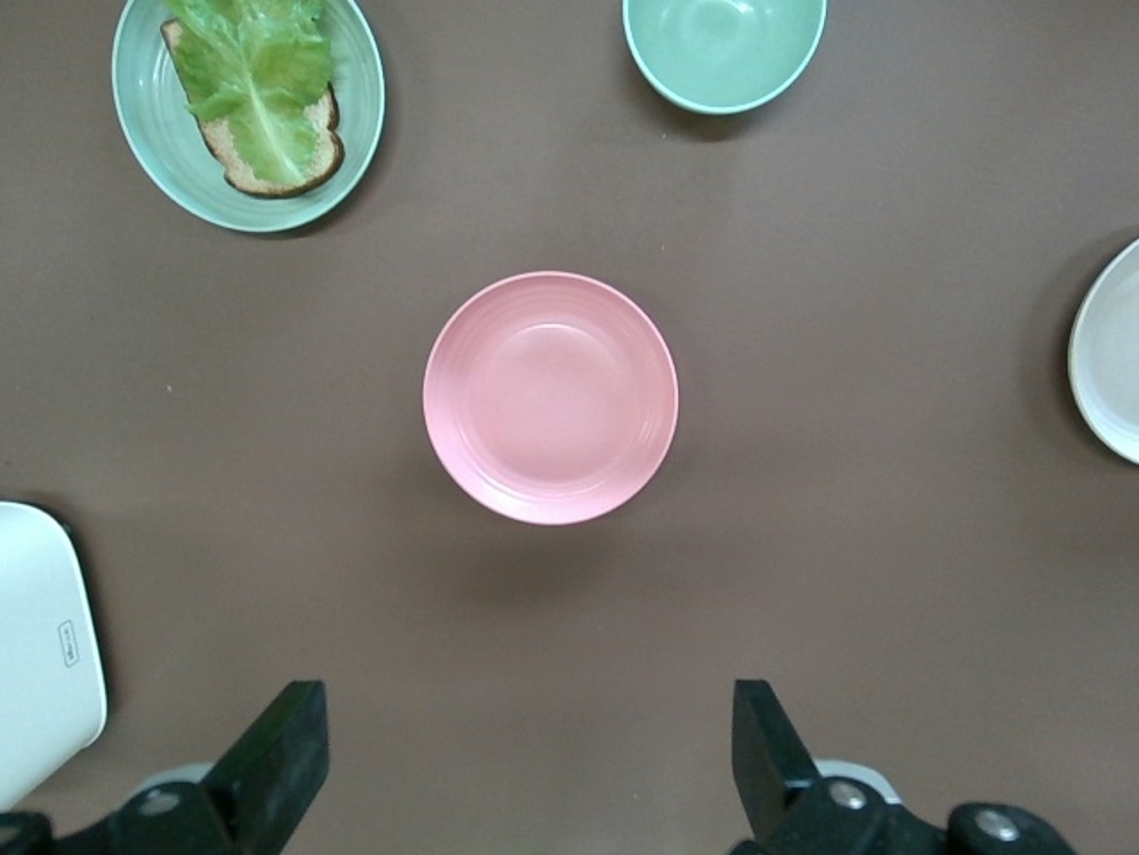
| the pink plate camera depth | 55.3 cm. |
| breadth of the pink plate | 19.6 cm. |
